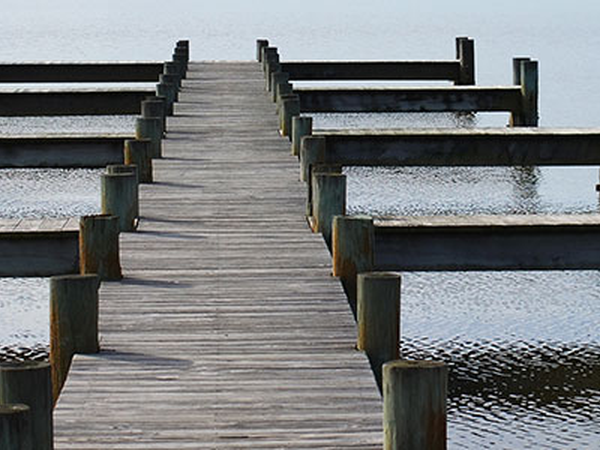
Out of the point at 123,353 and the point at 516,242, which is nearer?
the point at 123,353

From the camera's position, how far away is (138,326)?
32.3 feet

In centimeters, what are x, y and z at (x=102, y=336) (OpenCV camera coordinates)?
(-84, 48, 964)

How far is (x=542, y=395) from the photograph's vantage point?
459 inches

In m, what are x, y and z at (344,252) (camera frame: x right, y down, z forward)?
(0.21, 0.13, 10.94)

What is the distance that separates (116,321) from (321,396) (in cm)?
163

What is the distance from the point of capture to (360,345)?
9.32 m

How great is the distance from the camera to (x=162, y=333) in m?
9.72

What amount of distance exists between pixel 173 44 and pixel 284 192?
4346cm

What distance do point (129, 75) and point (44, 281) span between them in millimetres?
13339

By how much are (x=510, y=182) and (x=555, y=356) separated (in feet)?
32.6

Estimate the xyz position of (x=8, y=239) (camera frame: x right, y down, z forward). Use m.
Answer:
(-1.56, 0.08, 12.06)

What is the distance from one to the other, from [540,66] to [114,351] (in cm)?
3802

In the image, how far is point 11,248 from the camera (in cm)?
1209

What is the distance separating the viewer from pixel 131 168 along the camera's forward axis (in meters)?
13.1

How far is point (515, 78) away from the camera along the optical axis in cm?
2755

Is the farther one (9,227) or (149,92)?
(149,92)

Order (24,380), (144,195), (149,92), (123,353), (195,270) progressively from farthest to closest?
(149,92), (144,195), (195,270), (123,353), (24,380)

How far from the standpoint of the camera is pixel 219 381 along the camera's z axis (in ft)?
28.9

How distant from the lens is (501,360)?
1262cm

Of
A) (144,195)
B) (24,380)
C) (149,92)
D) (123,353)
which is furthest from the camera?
(149,92)

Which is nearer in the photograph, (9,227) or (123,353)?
(123,353)

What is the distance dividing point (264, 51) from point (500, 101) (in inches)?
143
